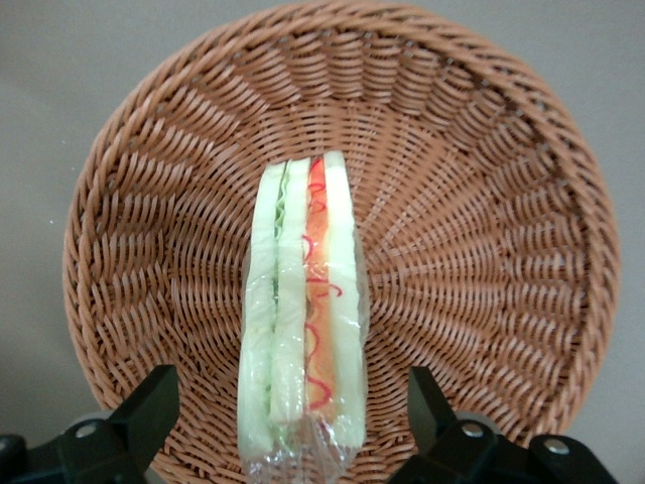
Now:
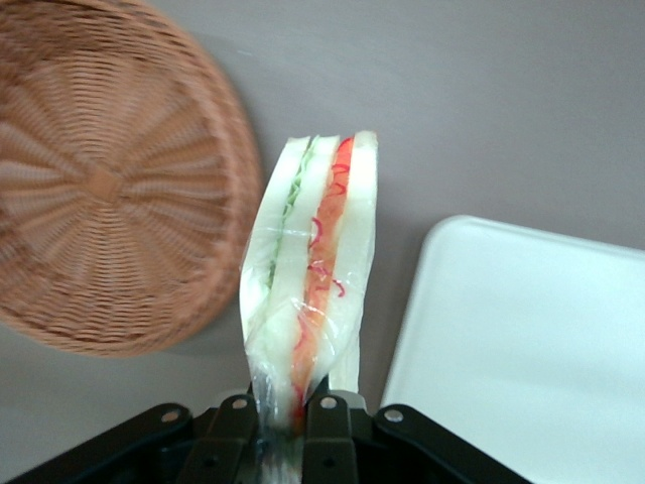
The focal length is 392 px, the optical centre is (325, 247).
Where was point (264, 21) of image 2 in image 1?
[624, 172]
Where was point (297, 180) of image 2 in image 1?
moved
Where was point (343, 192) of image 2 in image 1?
moved
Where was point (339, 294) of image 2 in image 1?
moved
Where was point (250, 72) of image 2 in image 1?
hidden
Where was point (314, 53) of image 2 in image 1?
out of view
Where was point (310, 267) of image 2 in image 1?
moved
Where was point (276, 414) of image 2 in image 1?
moved
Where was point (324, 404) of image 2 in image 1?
on the gripper
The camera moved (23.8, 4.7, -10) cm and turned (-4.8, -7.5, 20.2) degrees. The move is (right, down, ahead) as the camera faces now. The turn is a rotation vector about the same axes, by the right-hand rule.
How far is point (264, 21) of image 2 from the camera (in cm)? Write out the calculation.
In image 1: (624, 172)
Lens distortion: small
With the camera's turn undone = (624, 172) rotated by (4.8, 7.5, -20.2) degrees = (666, 2)
Shift in x = 666 - 264 = 402 px
Pixels from centre = 666 - 325 = 341 px
Depth = (focal length * move right - pixels from centre * move ahead) / shift = (392 * 23.8 - 341 * (-10)) / 402 = (9329.6 - (-3410)) / 402 = 12739.6 / 402 = 31.7 cm
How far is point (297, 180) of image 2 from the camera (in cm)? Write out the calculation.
In image 1: it moved, so can't triangulate
Estimated depth ≈ 17.2 cm
